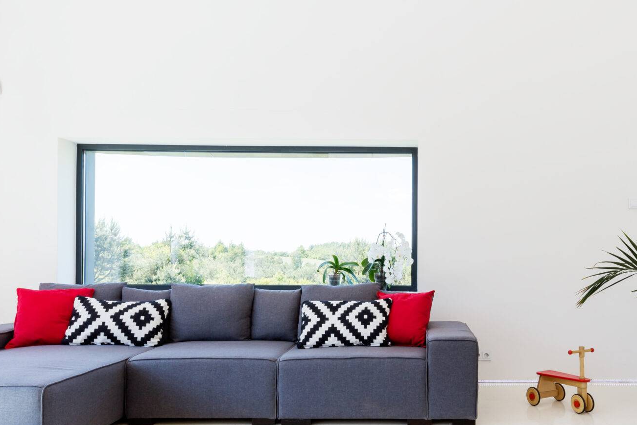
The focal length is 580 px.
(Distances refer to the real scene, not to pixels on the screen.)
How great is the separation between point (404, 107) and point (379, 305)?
5.39ft

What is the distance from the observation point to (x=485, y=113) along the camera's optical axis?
14.7 ft

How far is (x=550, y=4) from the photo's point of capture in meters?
4.46

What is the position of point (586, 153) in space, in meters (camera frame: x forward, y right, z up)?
(4.31, 2.11, 0.48)

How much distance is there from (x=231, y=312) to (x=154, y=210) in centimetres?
142

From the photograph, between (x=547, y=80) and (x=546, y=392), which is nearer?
(x=546, y=392)

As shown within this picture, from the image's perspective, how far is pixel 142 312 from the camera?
4167 mm

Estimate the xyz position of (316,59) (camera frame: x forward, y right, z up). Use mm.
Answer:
(4747, 22, 1181)

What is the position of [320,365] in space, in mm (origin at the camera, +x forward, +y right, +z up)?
(3426, 24, -913)

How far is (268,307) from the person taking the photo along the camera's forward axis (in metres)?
4.21

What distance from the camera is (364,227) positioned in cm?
485

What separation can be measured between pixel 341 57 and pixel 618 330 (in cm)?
307

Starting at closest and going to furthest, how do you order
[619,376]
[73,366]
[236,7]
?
[73,366] < [619,376] < [236,7]

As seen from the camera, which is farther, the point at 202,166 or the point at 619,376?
the point at 202,166

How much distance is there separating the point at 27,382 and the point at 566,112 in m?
3.91

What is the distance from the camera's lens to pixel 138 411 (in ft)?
11.7

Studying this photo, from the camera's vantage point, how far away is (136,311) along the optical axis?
4.17 m

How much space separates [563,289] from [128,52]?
3866mm

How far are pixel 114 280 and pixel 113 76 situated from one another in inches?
64.6

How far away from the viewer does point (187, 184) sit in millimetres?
5167

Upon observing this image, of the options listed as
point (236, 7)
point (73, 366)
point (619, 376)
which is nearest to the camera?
point (73, 366)

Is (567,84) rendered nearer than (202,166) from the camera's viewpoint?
Yes

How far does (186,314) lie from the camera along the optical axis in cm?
424
